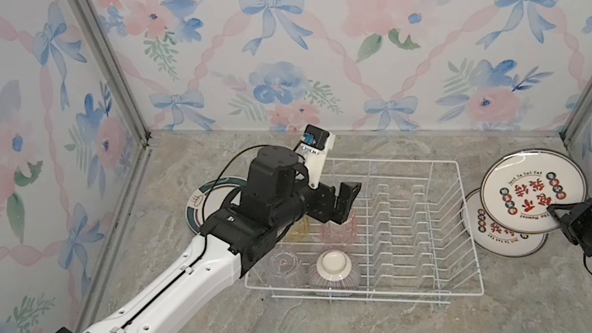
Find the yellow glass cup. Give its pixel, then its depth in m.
(300, 232), 0.978 m
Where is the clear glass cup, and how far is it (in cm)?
(283, 263), 86.1 cm
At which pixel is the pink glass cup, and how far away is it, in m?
(345, 233), 0.939 m
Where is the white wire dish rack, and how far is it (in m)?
(407, 235), 1.025 m
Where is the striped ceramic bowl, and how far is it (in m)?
(334, 266), 0.893 m
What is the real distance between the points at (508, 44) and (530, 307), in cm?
59.7
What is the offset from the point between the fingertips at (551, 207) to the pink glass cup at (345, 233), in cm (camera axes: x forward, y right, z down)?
5.8, -40.5, 5.7
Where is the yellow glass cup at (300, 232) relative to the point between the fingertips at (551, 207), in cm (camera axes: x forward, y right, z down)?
9.7, -50.3, 6.1
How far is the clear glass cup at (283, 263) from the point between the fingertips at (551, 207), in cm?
53.9
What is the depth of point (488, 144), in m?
1.218
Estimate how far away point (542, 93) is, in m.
1.166
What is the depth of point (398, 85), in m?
1.151
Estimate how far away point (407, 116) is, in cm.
123.2
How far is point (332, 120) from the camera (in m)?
1.232
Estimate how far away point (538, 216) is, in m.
0.882
